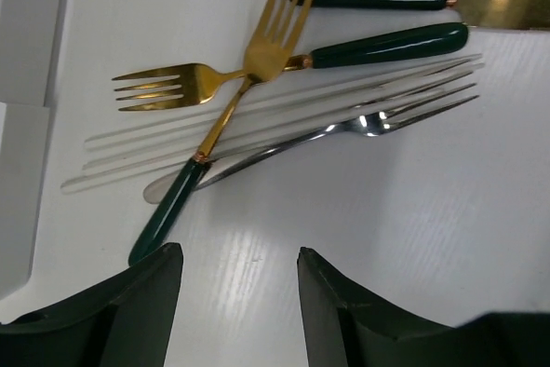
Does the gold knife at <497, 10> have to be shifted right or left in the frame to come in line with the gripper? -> left
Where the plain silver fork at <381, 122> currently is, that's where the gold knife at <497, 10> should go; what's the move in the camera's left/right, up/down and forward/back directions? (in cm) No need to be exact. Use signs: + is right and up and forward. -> [-6, -5, 2]
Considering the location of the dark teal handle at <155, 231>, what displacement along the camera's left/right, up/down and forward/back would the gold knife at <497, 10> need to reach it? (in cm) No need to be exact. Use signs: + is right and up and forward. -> [-19, -12, 3]
